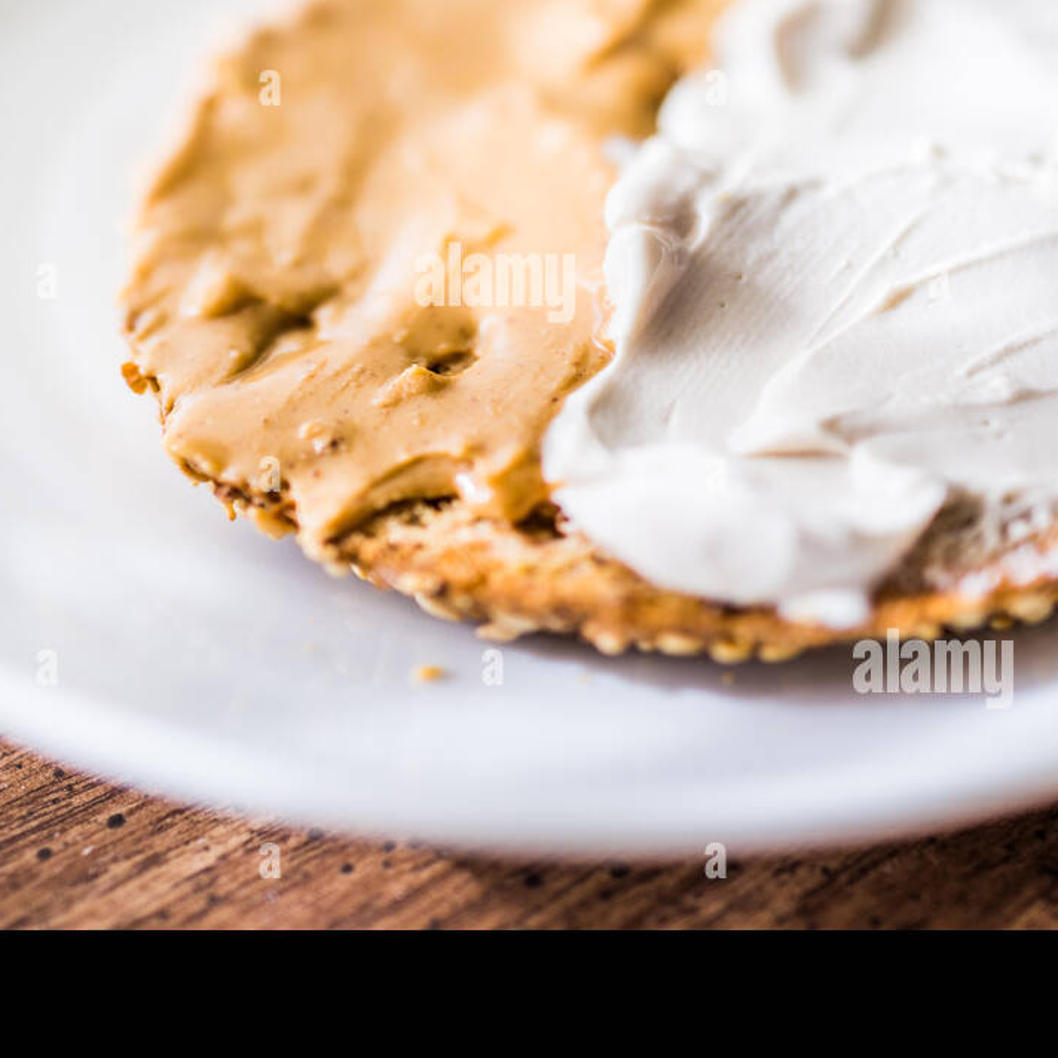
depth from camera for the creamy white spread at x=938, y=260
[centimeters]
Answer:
20.3
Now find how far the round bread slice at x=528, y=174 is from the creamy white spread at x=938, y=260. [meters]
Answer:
0.039
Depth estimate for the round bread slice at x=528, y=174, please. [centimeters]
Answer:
22.3
